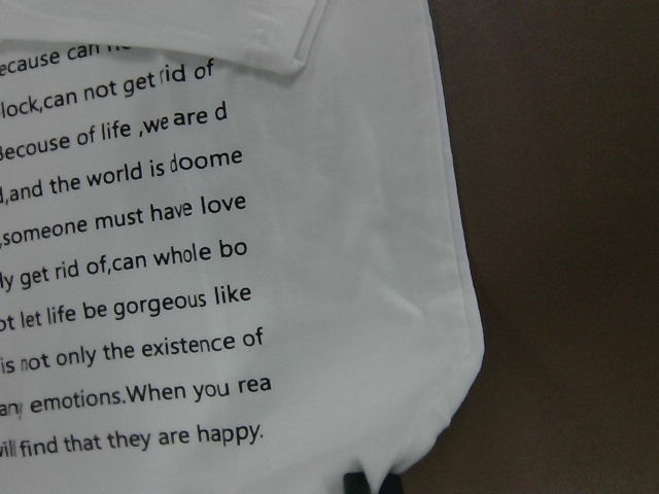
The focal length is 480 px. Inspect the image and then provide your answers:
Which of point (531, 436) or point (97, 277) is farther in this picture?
point (97, 277)

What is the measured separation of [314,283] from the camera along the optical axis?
22.9 centimetres

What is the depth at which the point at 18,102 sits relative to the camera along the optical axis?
254mm

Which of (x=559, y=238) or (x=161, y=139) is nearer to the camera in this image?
(x=559, y=238)

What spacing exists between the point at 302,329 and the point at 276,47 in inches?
5.40

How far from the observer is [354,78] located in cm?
22.6

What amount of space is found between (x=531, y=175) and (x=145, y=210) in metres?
0.188

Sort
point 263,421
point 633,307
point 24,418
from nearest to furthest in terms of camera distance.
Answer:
point 633,307, point 263,421, point 24,418

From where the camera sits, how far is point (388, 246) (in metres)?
0.223

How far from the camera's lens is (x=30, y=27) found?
253mm

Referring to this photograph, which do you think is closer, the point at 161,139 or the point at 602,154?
the point at 602,154

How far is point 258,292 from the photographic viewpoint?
0.234m

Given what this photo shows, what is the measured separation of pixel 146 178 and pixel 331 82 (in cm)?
10.5

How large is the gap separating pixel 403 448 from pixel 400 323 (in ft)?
0.176

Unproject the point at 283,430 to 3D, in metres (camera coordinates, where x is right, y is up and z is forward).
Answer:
(-0.023, -0.090, 0.232)

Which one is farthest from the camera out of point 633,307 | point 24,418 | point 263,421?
point 24,418

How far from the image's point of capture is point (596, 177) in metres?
0.212

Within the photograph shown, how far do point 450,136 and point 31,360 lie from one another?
0.245 m

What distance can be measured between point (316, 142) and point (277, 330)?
0.093 meters

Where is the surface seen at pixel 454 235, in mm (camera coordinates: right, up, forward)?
(57, 5, 219)

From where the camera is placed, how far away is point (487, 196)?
21.9 cm

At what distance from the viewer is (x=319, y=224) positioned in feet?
0.751

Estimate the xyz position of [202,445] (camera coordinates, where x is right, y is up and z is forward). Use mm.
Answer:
(-64, -100, 239)
